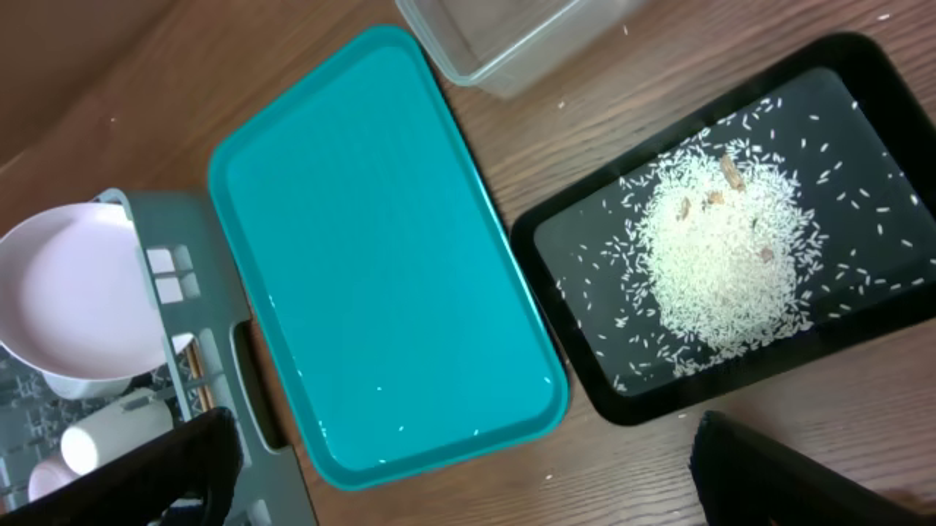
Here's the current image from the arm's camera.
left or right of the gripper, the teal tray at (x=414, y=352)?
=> Left
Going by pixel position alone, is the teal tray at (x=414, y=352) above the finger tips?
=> Yes
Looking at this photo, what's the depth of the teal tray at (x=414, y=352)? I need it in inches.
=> 18.7 inches
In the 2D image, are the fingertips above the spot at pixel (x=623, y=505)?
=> Yes
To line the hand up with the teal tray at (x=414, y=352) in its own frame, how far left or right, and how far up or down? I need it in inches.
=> 2.0 inches left / 8.3 inches down
